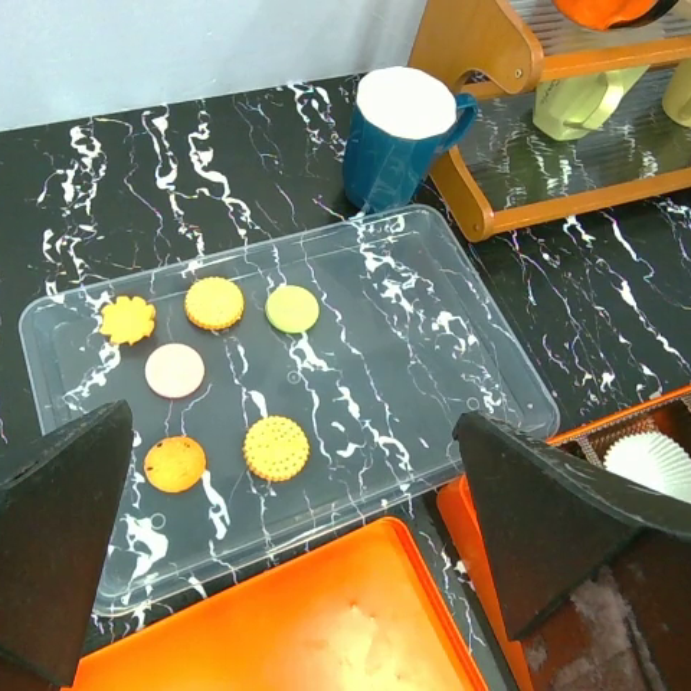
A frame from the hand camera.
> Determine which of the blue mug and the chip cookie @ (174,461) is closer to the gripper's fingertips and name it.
chip cookie
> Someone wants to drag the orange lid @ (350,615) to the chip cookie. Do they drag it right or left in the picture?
left
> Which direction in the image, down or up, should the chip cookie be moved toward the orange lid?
down
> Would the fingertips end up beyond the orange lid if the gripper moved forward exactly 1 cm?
no
